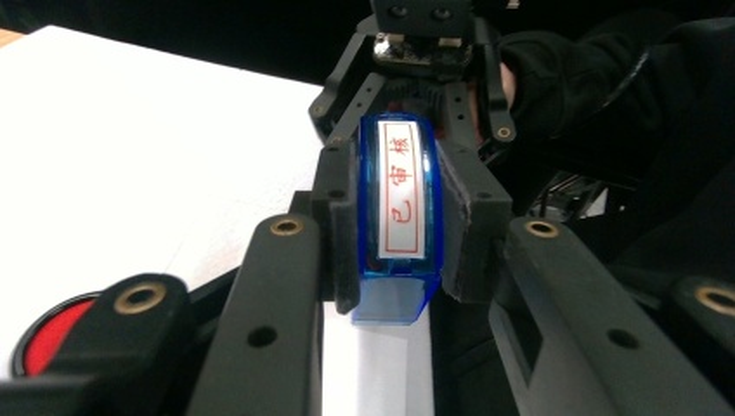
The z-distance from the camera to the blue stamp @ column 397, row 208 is 9.9 centimetres.
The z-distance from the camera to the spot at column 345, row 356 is 25.3 centimetres.
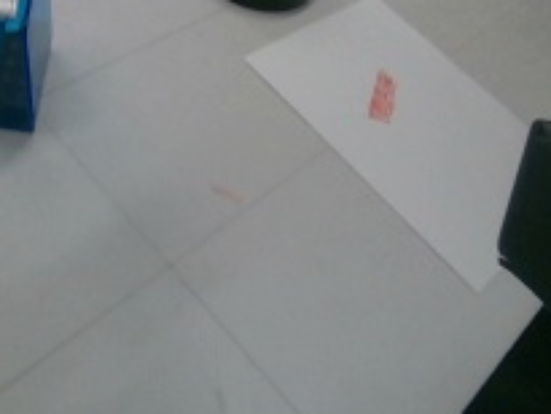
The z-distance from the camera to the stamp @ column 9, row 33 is 17.8 centimetres.
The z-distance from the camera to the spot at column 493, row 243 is 27.2 centimetres.
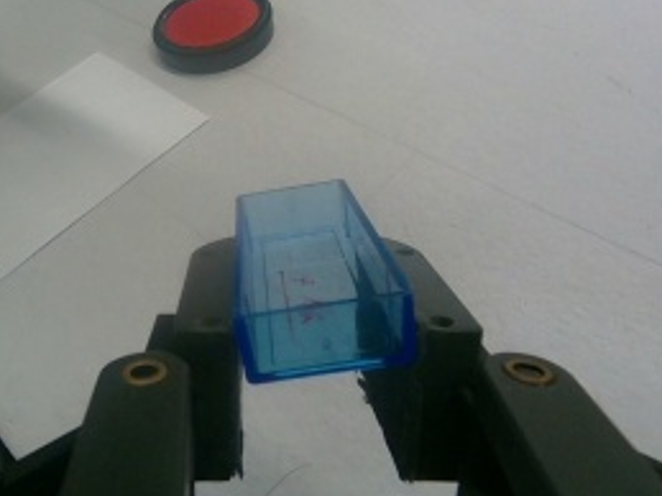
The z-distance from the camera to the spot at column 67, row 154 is 26.8 centimetres.
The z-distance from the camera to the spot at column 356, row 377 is 19.1 centimetres.
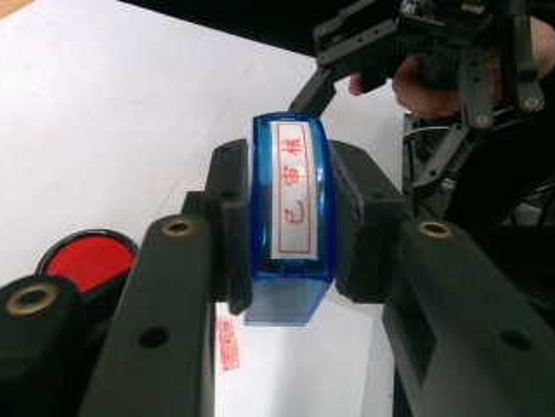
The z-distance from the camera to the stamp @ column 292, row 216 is 9.8 centimetres.
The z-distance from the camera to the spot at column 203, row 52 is 46.9 centimetres.
